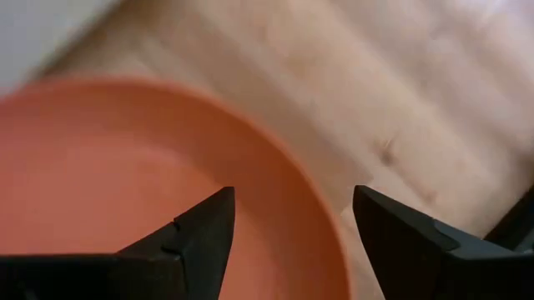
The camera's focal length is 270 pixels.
The TCP must translate sideways to align with the orange plate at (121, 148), by 0.101 meters left.
Along the tool axis, the orange plate sits beyond the tool tip by 0.056 meters.
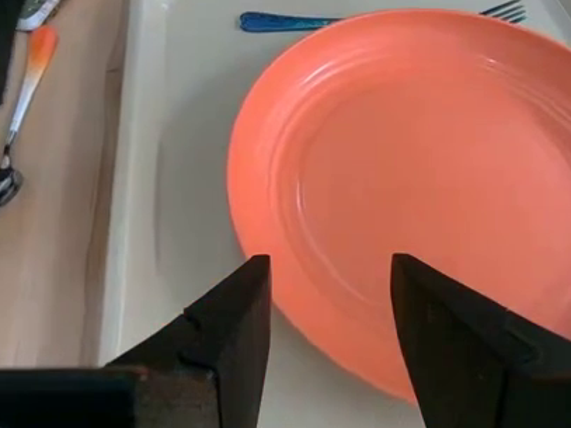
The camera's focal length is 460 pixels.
The TCP must translate sideways to align with the blue-handled fork, by 0.039 meters left.
Along the tool axis, the orange plate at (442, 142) sits beyond the tool tip by 0.173 meters.
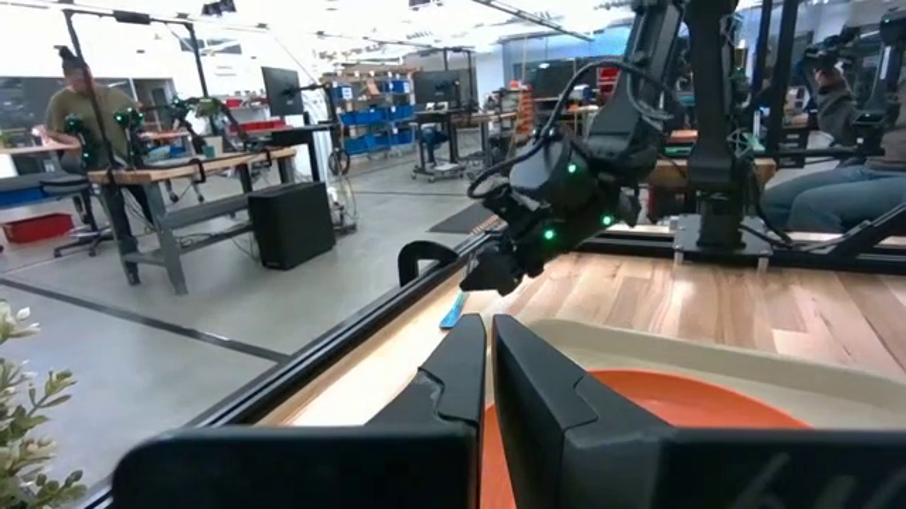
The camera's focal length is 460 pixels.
The TCP must translate sideways to align with the orange plate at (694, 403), by 0.176 meters right.
Along the tool axis, the orange plate sits beyond the tool tip by 0.202 meters.
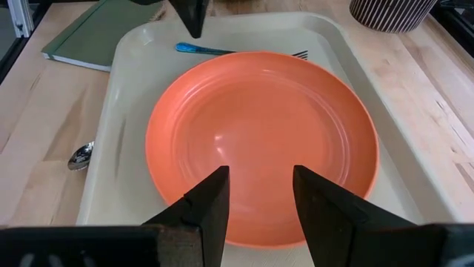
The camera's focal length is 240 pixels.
The TCP must translate sideways to align with the blue-handled fork, by 0.098 meters left.
Along the tool axis, the orange plate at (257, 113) sits beyond the tool tip by 0.188 meters.
